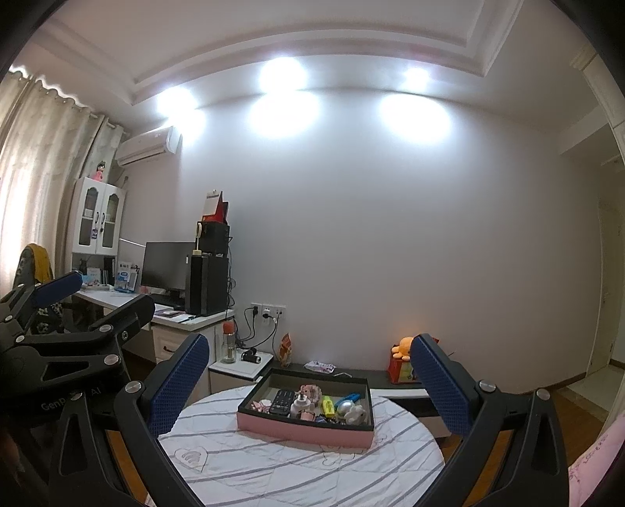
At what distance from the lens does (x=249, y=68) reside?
1.364m

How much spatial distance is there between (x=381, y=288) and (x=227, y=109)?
6.506 feet

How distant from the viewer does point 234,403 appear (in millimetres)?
517

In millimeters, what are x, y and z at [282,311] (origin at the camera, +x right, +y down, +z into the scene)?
(-172, 294, 1604)

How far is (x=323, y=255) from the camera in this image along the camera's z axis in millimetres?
1574

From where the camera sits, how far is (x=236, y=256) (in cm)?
166.7

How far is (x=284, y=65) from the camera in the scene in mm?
1359

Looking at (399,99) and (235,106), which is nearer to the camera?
(399,99)

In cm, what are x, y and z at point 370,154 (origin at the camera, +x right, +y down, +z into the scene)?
(44.9, -80.7, 154.3)

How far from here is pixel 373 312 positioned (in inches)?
59.61

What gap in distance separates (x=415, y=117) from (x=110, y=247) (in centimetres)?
300.2

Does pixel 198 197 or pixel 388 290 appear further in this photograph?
pixel 198 197

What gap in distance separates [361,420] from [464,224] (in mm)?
1535

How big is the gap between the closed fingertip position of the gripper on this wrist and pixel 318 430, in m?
0.385

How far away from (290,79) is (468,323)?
7.629 ft

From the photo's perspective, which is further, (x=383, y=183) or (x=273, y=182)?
(x=273, y=182)

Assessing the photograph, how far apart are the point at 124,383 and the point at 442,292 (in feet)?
5.566

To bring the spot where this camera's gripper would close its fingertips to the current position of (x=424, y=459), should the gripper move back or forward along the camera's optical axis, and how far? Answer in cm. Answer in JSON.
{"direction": "forward", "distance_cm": 17.8}

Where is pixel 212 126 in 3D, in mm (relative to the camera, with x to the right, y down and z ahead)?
(-849, -1263, 1764)

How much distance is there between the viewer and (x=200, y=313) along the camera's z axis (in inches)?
52.67

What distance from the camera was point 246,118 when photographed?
1.710 meters

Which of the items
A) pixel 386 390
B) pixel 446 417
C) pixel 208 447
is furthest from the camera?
pixel 386 390

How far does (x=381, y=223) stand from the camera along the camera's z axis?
152.1 cm

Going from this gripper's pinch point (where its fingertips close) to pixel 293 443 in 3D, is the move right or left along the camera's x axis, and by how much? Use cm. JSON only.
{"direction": "left", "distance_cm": 3.0}

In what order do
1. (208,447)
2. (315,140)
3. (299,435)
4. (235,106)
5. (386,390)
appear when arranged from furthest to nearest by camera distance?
(235,106)
(315,140)
(386,390)
(299,435)
(208,447)

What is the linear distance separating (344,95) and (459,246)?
1480mm

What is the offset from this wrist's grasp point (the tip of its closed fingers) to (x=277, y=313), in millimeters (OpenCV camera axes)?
(-209, 277, 1476)
